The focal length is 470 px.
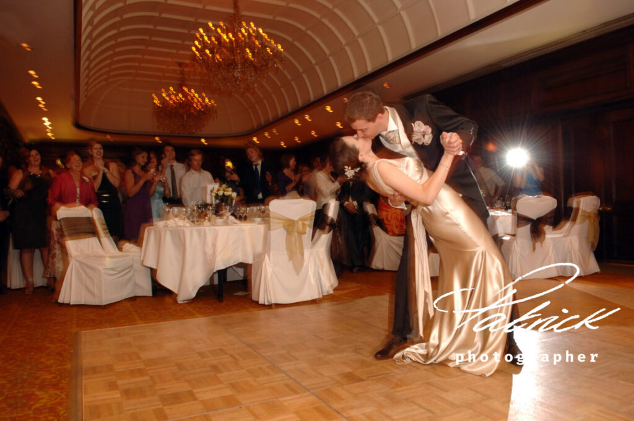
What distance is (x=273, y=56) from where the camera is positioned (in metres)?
7.71

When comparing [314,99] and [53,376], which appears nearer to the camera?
[53,376]

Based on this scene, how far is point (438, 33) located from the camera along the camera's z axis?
7.06 metres

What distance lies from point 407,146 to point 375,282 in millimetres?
3408

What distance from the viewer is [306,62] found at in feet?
35.4

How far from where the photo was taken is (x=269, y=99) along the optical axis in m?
13.8

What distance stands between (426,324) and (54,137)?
594 inches

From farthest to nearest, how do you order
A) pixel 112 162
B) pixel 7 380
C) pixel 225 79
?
pixel 225 79
pixel 112 162
pixel 7 380

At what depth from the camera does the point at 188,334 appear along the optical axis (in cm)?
349

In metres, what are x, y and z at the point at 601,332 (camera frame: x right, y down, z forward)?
(1.98, 0.85, 3.25)

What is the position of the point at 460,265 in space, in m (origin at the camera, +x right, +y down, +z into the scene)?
(0.78, 0.30, 2.55)

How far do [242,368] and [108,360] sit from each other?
2.89 ft

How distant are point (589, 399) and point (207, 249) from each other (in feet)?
11.4

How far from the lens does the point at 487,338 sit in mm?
2441

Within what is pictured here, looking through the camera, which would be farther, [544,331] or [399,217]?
[399,217]

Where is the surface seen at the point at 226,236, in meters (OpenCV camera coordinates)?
(-0.91, 0.26, 4.70)

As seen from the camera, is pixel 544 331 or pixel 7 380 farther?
pixel 544 331

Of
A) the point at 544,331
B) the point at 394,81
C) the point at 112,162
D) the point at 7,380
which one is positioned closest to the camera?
the point at 7,380

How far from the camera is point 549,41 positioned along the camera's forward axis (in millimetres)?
7152

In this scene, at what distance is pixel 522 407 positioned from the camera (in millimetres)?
2039

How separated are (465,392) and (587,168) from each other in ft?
21.9

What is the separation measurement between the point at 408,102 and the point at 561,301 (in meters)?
2.92

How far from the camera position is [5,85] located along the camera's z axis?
30.2 feet
